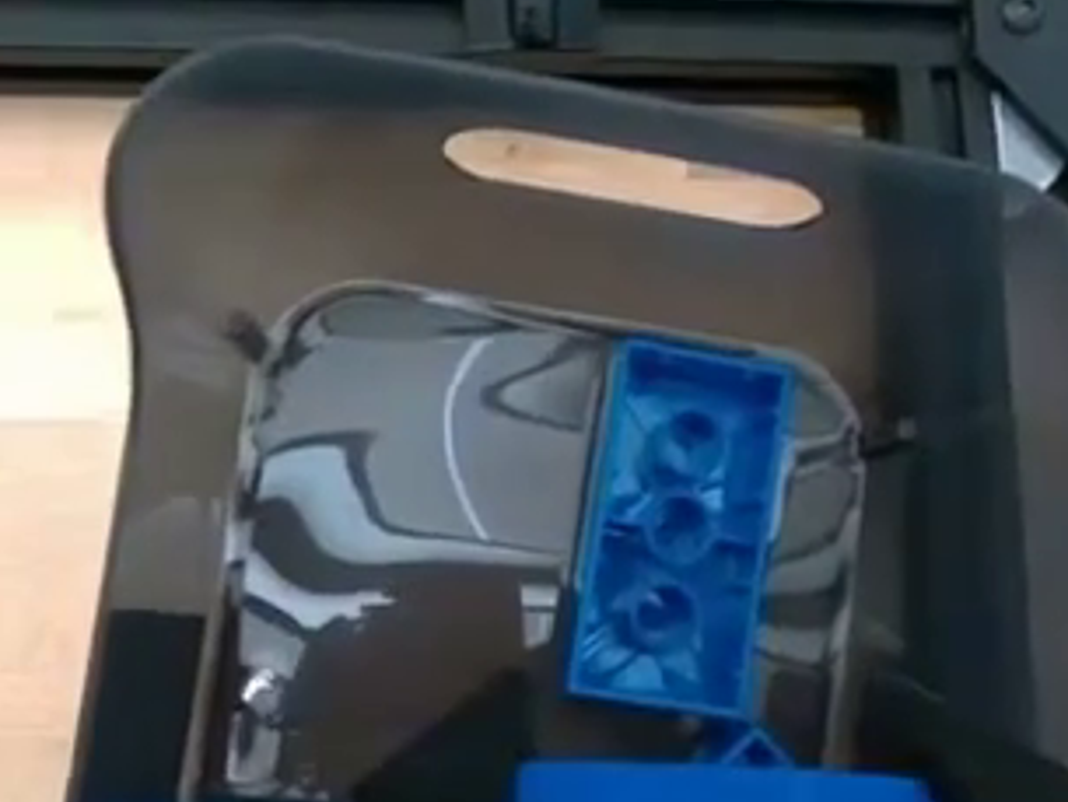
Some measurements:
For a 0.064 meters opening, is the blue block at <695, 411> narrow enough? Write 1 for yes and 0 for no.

1

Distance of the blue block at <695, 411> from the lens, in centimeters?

Depth: 20.1 centimeters.

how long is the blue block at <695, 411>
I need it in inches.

I'd guess 2.5 inches.

